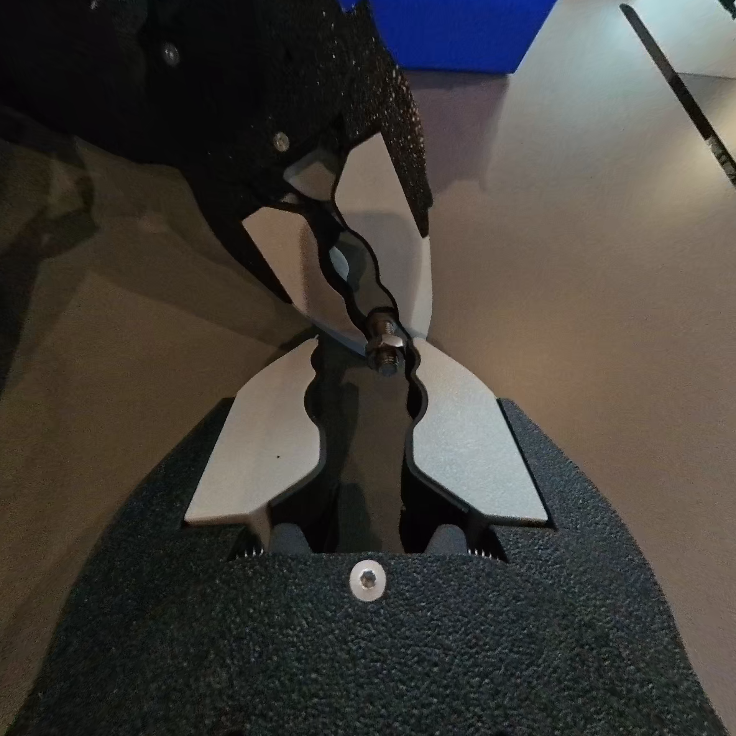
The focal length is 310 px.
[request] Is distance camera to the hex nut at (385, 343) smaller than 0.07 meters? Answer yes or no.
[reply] No
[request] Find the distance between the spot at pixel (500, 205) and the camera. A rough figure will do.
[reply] 0.23 meters
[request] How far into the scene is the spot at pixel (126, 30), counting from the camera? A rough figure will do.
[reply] 0.14 meters
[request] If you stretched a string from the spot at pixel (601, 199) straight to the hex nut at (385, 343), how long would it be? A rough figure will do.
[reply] 0.25 meters
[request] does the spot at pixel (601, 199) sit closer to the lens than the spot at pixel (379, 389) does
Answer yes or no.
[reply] No
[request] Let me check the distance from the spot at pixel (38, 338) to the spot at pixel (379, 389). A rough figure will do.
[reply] 0.17 meters
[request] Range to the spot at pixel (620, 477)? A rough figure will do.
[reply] 0.18 meters
